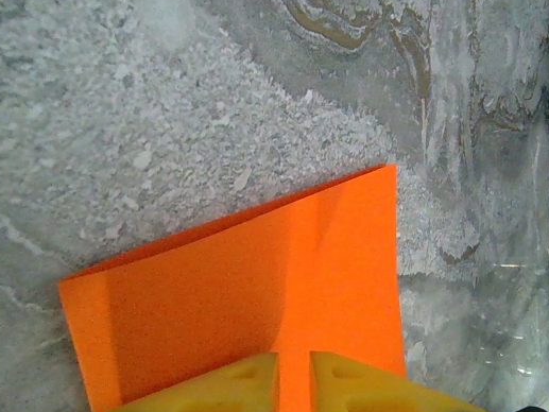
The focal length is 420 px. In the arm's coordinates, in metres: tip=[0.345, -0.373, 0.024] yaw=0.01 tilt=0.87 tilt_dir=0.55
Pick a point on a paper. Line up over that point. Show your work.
Paper: at (259, 271)
Spot straight below the gripper: (266, 364)
Offset right in the image: about -0.004 m
Offset up in the image: about 0.023 m
Image right, in the arm's axes = (cos(yaw), sin(yaw)) = (cos(0.01), sin(0.01)) = (1.000, 0.010)
Image up, in the arm's axes = (-sin(yaw), cos(yaw)) = (-0.010, 1.000)
Move = offset right * image right + offset up * image up = -0.004 * (1.000, 0.010) + 0.023 * (-0.010, 1.000) = (-0.004, 0.023) m
New position = tip + move = (0.345, -0.373) + (-0.004, 0.023) = (0.341, -0.350) m
Distance to move = sqrt((-0.004)^2 + 0.023^2) = 0.023 m
Lined up to begin with (within 0.02 m)? 0.023 >= 0.02, so no
